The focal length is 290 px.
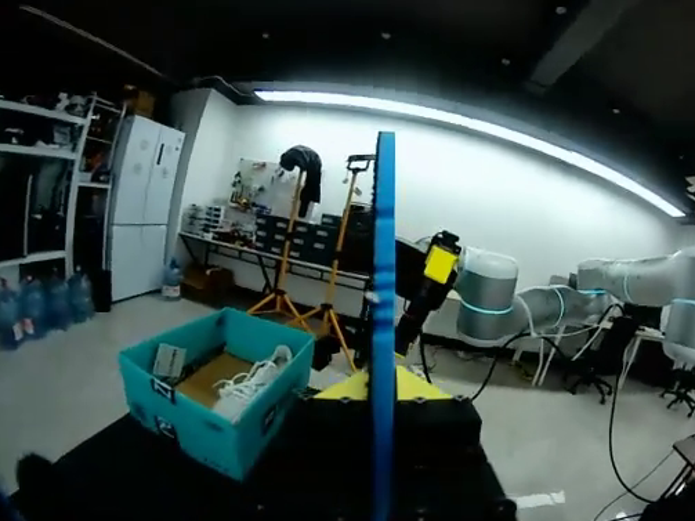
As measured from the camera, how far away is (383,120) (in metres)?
3.081

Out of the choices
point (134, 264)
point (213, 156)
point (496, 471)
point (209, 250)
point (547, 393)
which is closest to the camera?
point (496, 471)

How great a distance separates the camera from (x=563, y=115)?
231.3 cm

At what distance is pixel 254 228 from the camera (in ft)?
10.563

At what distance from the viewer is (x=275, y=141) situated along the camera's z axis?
11.111ft

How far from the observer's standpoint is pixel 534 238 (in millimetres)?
2819

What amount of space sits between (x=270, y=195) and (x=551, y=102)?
3.523m

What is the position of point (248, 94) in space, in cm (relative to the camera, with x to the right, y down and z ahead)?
(-140.4, -221.0, 330.6)

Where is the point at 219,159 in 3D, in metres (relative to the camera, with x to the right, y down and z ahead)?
(-1.760, -1.340, 3.488)

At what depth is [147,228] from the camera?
8.658ft

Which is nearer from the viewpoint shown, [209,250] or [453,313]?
[453,313]

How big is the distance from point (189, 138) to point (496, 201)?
12.011ft

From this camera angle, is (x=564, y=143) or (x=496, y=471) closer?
(x=496, y=471)

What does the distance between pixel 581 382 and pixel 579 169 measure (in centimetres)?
258.4

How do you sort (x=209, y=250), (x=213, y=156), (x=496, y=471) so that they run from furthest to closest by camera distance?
(x=209, y=250), (x=213, y=156), (x=496, y=471)

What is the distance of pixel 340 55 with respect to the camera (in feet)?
9.126

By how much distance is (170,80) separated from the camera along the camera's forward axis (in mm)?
2790

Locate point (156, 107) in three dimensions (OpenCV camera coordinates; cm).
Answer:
(-273.9, -209.9, 299.2)

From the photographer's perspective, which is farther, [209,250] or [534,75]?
[209,250]

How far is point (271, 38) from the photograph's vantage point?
9.339 feet

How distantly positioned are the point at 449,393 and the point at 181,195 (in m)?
3.480

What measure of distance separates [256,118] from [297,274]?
7.104 ft

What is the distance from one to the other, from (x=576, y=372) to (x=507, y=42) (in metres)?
3.803
